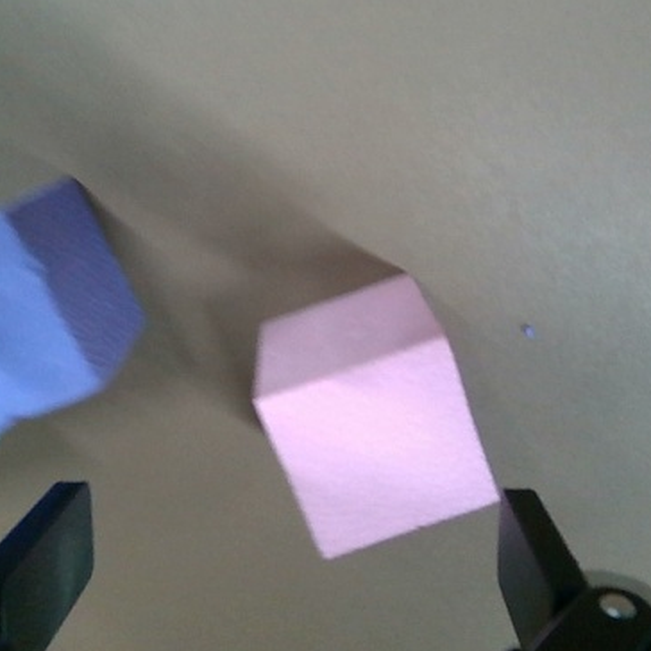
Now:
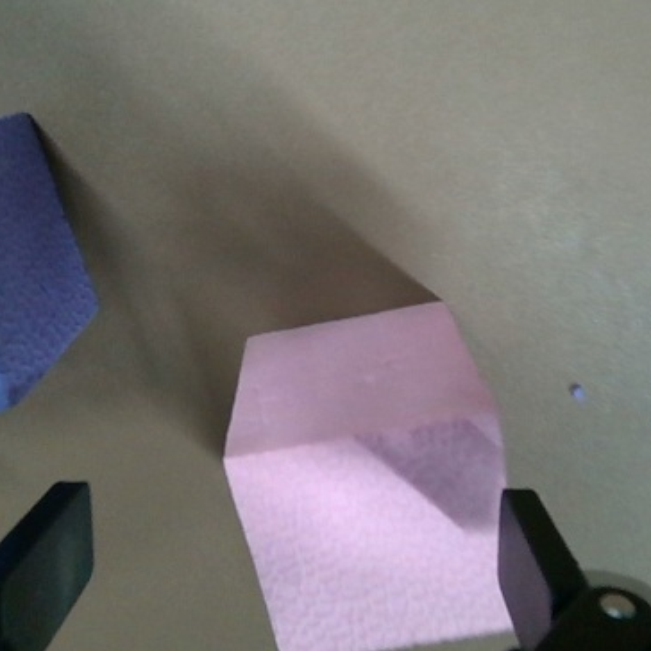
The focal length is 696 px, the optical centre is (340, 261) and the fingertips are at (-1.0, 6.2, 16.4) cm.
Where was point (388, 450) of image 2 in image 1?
[376, 381]
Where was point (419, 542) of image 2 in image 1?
[408, 446]
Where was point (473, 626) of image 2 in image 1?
[460, 507]
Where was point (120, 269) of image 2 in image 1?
[157, 287]
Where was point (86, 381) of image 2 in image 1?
[142, 377]
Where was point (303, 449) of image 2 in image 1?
[313, 388]
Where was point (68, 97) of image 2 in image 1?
[101, 160]
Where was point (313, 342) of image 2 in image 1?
[310, 317]
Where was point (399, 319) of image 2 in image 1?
[374, 291]
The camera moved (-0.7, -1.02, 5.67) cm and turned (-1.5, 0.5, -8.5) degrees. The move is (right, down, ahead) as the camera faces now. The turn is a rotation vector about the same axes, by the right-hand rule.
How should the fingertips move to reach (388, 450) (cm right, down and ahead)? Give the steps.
Match in image 1: (376, 381)
Lens distortion: small
Without the rotation = (376, 381) rotated by (1.5, -0.5, 8.5) degrees = (353, 366)
Disparity in y = 366 - 450 = -84 px
Pixels from centre = 366 - 261 = 105 px
Depth = (focal length * move down - pixels from centre * move ahead) / disparity = (696 * (-1.02) - 105 * 5.67) / (-84) = (-709.92 - 595.35) / (-84) = -1305.27 / (-84) = 15.5 cm
Right of the camera = (x - centre x) * depth / focal length = (388 - 340) * 15.5 / 696 = 1.1 cm
Down from the camera = (y - centre y) * depth / focal length = (450 - 261) * 15.5 / 696 = 4.2 cm
From the fingertips = (right, down, depth) - fingertips = (1.1, 4.2, 15.5) - (-1.0, 6.2, 16.4) = (2.1, -2.0, -0.9) cm
Is that point where the fingertips would close? no
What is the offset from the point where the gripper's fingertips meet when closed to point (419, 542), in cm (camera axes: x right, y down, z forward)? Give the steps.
Match in image 1: (408, 446)
Lens distortion: small
Without the rotation = (408, 446) rotated by (1.5, -0.5, 8.5) degrees = (375, 434)
Disparity in y = 434 - 542 = -108 px
Pixels from centre = 434 - 261 = 173 px
Depth = (focal length * move down - pixels from centre * move ahead) / disparity = (696 * (-1.02) - 173 * 5.67) / (-108) = (-709.92 - 980.91) / (-108) = -1690.83 / (-108) = 15.7 cm
Right of the camera = (x - centre x) * depth / focal length = (419 - 340) * 15.7 / 696 = 1.8 cm
Down from the camera = (y - centre y) * depth / focal length = (542 - 261) * 15.7 / 696 = 6.3 cm
From the fingertips = (right, down, depth) - fingertips = (1.8, 6.3, 15.7) - (-1.0, 6.2, 16.4) = (2.8, 0.1, -0.7) cm
Is that point where the fingertips would close? maybe
